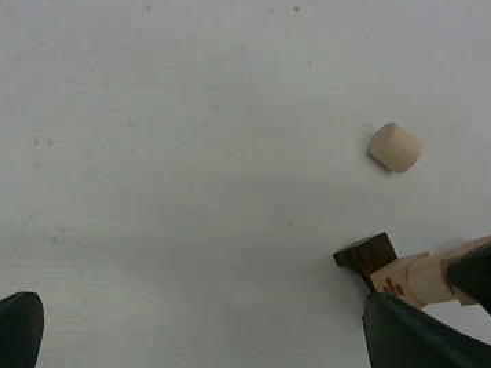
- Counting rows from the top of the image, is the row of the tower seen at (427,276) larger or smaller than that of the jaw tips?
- smaller
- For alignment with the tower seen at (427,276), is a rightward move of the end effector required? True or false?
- true
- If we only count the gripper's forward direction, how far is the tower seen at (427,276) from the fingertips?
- ~119 millimetres
